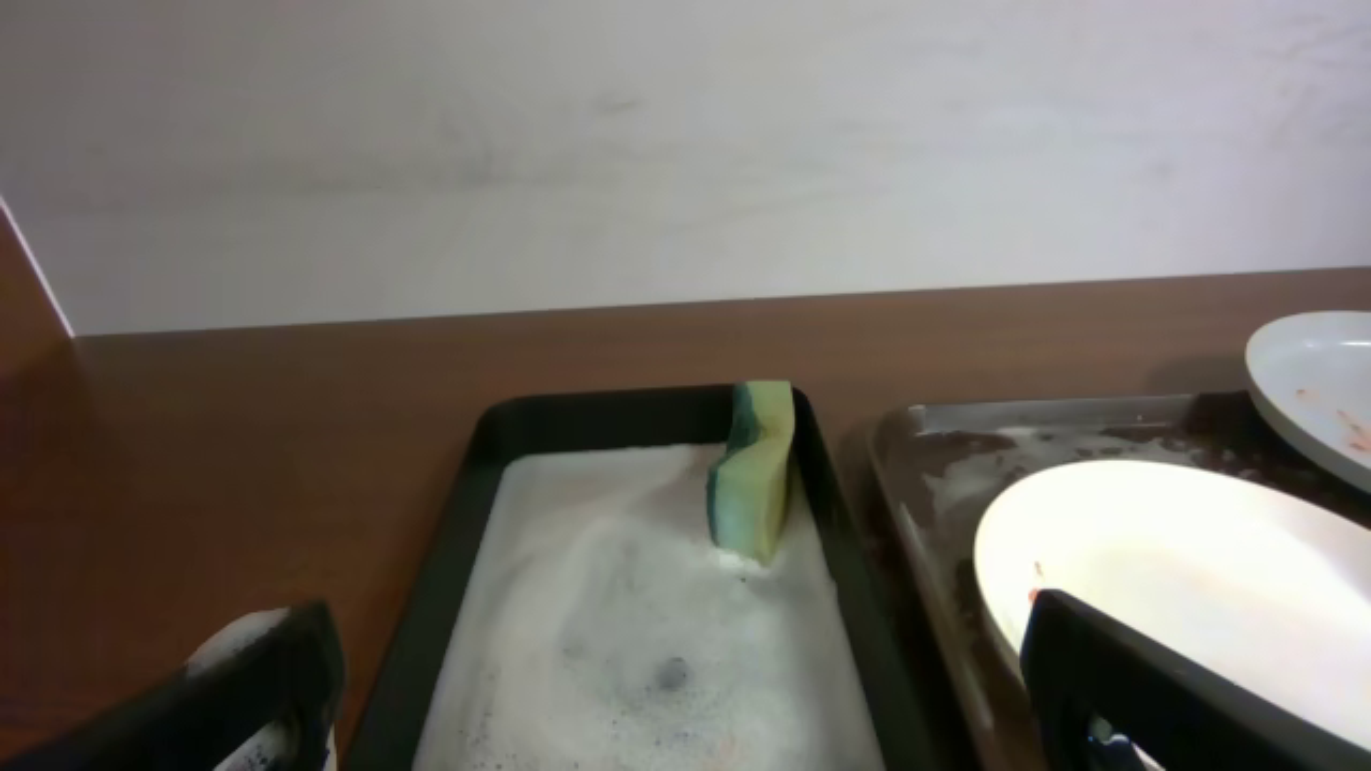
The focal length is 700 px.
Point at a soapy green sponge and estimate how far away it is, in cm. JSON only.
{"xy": [750, 472], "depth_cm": 32.7}
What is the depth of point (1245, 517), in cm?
33.1
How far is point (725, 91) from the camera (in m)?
0.544
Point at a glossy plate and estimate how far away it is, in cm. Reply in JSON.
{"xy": [1202, 555], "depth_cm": 33.2}
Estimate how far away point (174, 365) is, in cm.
57.7
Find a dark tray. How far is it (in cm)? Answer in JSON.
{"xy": [939, 442], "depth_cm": 42.2}
